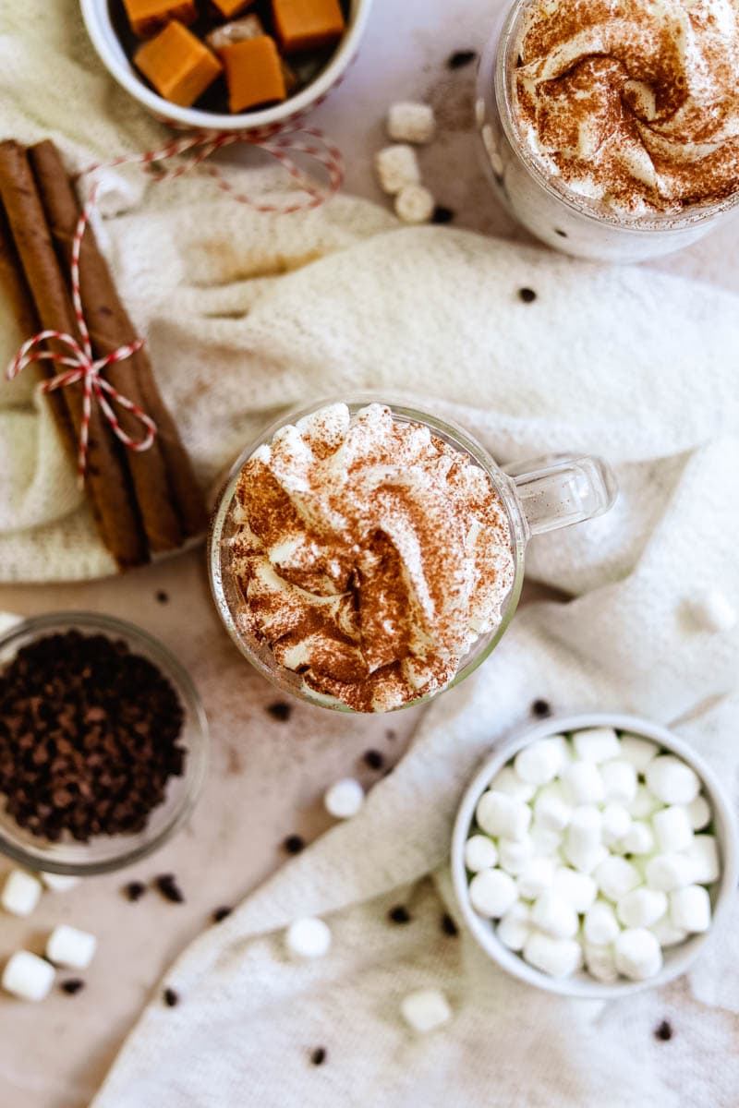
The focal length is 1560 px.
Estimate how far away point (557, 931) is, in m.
0.528
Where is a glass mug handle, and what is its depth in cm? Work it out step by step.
Pixel: (563, 489)
Edges: (516, 493), (617, 487)
Size in the image = √((617 - 516)² + (493 - 487)²) = 101 px
True size ≈ 3.1 cm
Depth = focal length × true size / size in the image = 1560 × 3.1 / 101 = 47.9 cm
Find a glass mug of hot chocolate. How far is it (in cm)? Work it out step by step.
Pixel: (381, 549)
Edges: (215, 599), (614, 480)
Size in the image = √((614 - 215)² + (599 - 480)²) = 416 px
True size ≈ 11.7 cm
Depth = focal length × true size / size in the image = 1560 × 11.7 / 416 = 43.9 cm
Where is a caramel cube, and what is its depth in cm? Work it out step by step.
Pixel: (177, 65)
Edges: (150, 40), (205, 89)
Size in the image = √((205 - 150)² + (89 - 40)²) = 74 px
True size ≈ 2.4 cm
Depth = focal length × true size / size in the image = 1560 × 2.4 / 74 = 50.6 cm
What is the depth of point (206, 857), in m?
0.575
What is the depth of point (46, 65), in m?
0.525
